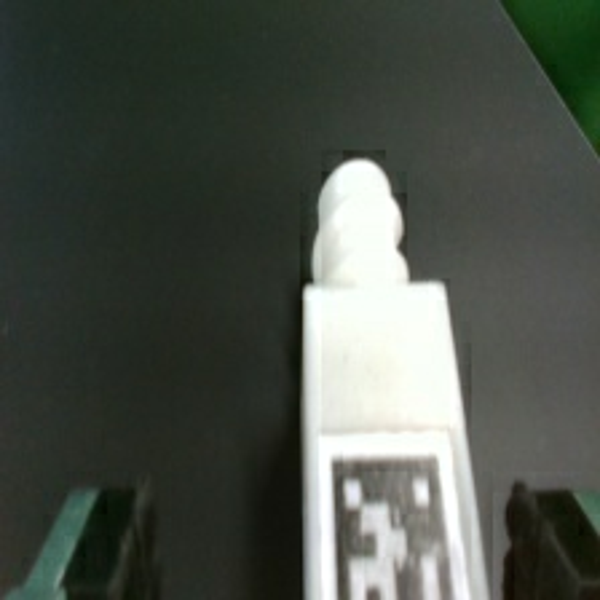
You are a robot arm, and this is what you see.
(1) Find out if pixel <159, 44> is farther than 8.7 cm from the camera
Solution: yes
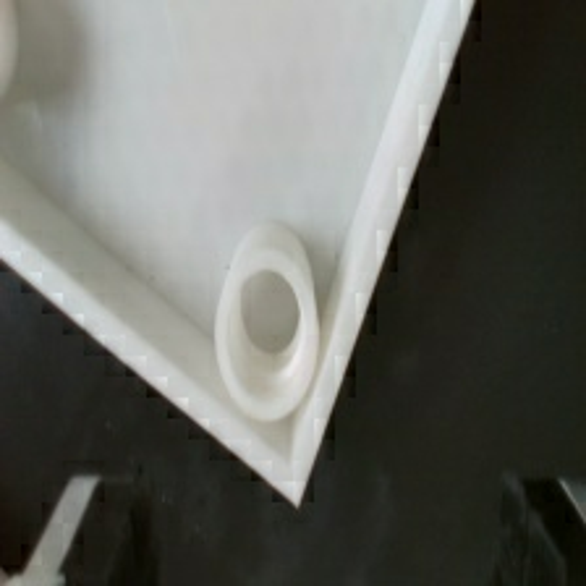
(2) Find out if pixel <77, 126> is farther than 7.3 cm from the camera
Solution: yes
